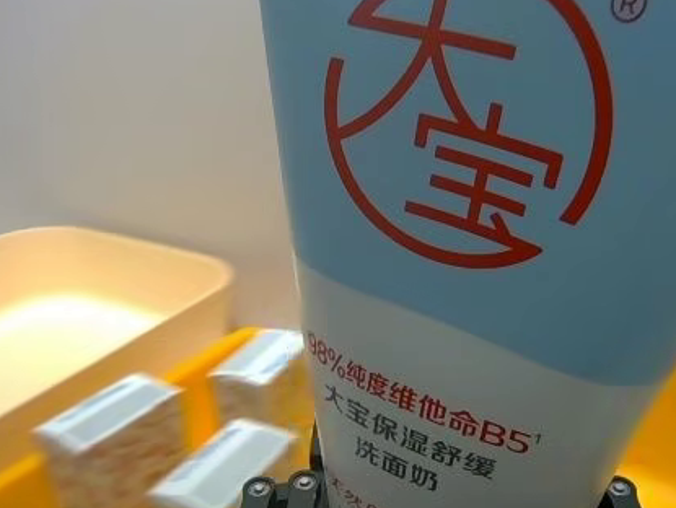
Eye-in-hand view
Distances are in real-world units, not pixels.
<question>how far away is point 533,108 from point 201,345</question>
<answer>About 0.472 m</answer>
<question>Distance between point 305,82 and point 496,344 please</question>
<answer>About 0.041 m</answer>
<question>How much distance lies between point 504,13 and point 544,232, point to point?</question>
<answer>About 0.025 m</answer>
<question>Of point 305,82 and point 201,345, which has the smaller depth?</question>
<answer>Point 305,82</answer>
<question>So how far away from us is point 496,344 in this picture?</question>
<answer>About 0.084 m</answer>
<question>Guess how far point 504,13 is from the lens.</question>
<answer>About 0.065 m</answer>
